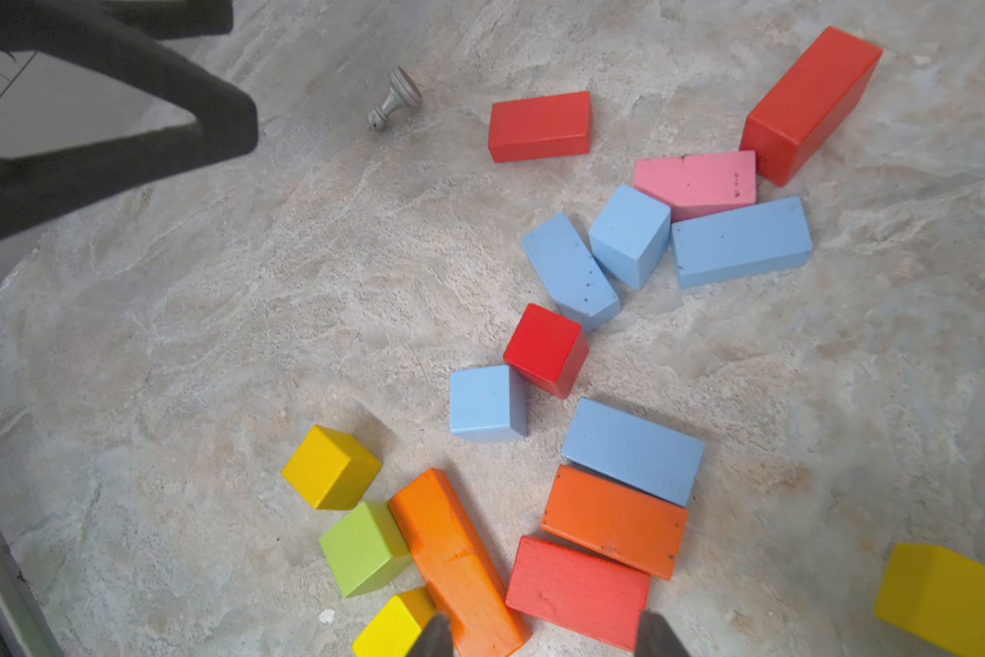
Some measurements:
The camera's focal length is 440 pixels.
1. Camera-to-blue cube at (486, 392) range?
8.5 inches or so.
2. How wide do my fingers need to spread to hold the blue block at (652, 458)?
roughly 1.1 inches
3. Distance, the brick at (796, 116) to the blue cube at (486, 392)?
Best guess: 7.6 inches.
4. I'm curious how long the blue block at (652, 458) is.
Approximately 2.4 inches.
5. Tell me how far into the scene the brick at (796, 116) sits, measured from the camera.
Depth: 8.3 inches.
